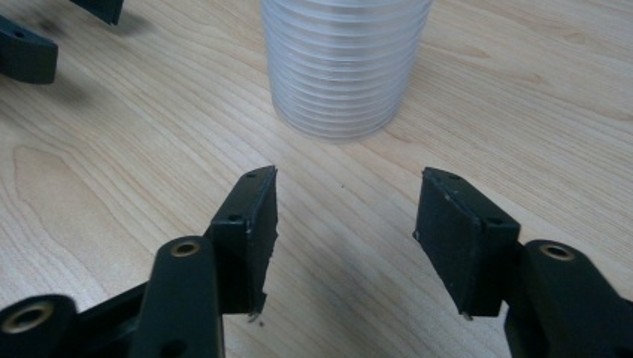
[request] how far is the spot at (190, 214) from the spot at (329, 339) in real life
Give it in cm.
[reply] 7.7 cm
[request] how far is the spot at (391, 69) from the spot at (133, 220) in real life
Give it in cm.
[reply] 12.5 cm
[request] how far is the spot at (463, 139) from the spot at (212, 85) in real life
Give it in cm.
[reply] 14.0 cm
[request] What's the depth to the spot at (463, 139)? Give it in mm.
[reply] 167 mm
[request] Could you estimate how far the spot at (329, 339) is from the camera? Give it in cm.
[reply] 11.4 cm
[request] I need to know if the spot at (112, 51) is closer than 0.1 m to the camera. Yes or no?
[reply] No
